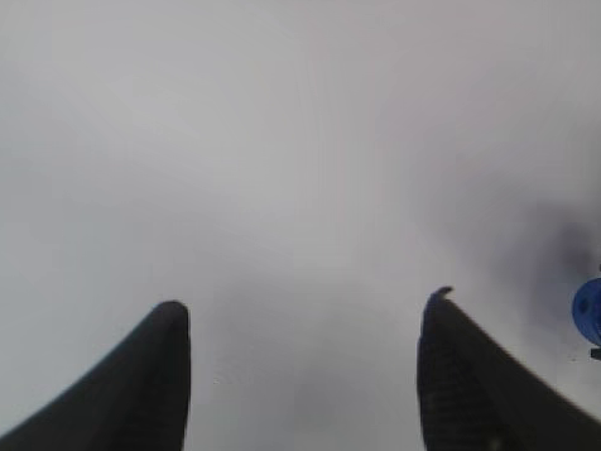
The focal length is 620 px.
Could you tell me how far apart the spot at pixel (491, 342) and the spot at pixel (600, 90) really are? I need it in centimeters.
28.4 cm
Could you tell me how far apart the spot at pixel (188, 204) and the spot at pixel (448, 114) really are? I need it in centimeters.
14.2 cm
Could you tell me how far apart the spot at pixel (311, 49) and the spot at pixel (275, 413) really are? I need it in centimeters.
18.3 cm
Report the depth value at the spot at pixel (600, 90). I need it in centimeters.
33.7 cm
